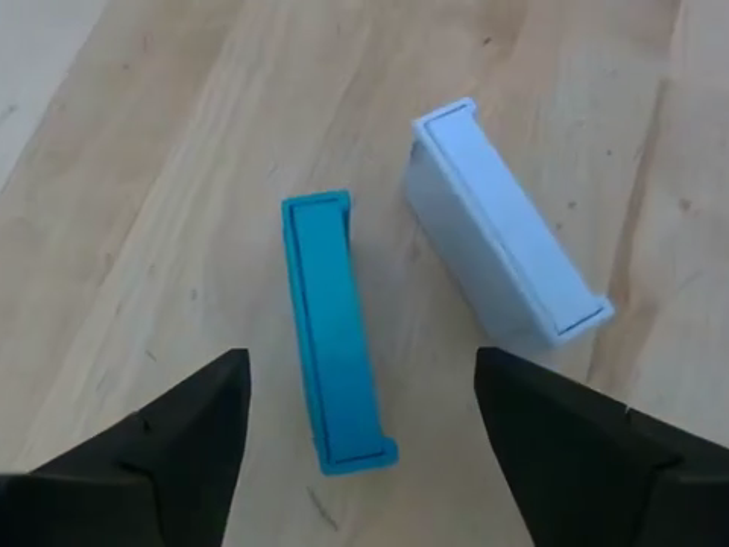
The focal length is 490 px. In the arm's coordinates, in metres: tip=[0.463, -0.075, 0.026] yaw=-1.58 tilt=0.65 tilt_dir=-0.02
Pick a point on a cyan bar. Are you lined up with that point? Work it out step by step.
Cyan bar: pixel (334, 335)
Going straight down, the gripper lands at: (360, 365)
Error right in the image ≈ -0.006 m
Error up in the image ≈ 0.005 m
Image right, in the arm's axes = (cos(yaw), sin(yaw)) = (cos(-1.58), sin(-1.58)) = (-0.009, -1.000)
Image up, in the arm's axes = (-sin(yaw), cos(yaw)) = (1.000, -0.009)
Move = error right * image right + error up * image up = -0.006 * (-0.009, -1.000) + 0.005 * (1.000, -0.009) = (0.005, 0.006) m
Target = tip + move = (0.463, -0.075) + (0.005, 0.006) = (0.468, -0.069) m
Distance to move = sqrt(0.005^2 + 0.006^2) = 0.008 m
Lined up (within 0.02 m)? 0.008 < 0.02, so yes
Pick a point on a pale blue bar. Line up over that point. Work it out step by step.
Pale blue bar: pixel (504, 249)
Going straight down, the gripper lands at: (360, 365)
Error right in the image ≈ 0.031 m
Error up in the image ≈ 0.023 m
Image right, in the arm's axes = (cos(yaw), sin(yaw)) = (cos(-1.58), sin(-1.58)) = (-0.009, -1.000)
Image up, in the arm's axes = (-sin(yaw), cos(yaw)) = (1.000, -0.009)
Move = error right * image right + error up * image up = 0.031 * (-0.009, -1.000) + 0.023 * (1.000, -0.009) = (0.023, -0.031) m
Target = tip + move = (0.463, -0.075) + (0.023, -0.031) = (0.486, -0.106) m
Distance to move = sqrt(0.023^2 + (-0.031)^2) = 0.039 m
Lined up to begin with (within 0.02 m)? 0.039 >= 0.02, so no
